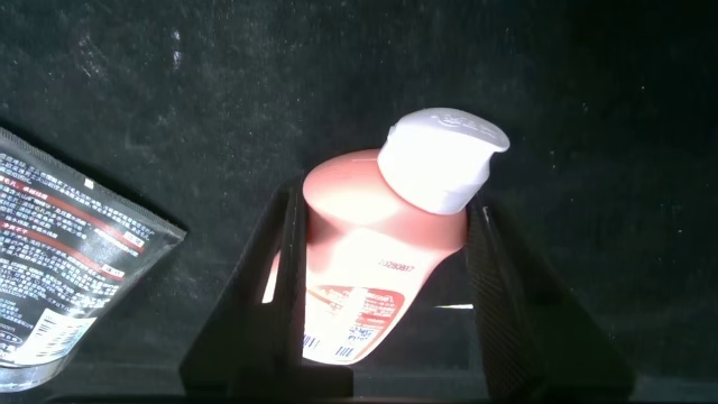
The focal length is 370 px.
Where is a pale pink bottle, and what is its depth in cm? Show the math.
Location: (387, 195)
Endpoints: (314, 169), (434, 269)
Span in the image = √((434 − 314)² + (269 − 169)²) = 156 px
Actual span ≈ 5.1 cm
Depth = focal length × actual span / span in the image = 370 × 5.1 / 156 = 12.1 cm
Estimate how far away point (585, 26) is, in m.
0.08
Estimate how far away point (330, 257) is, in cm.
12.2
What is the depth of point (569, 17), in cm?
8.3
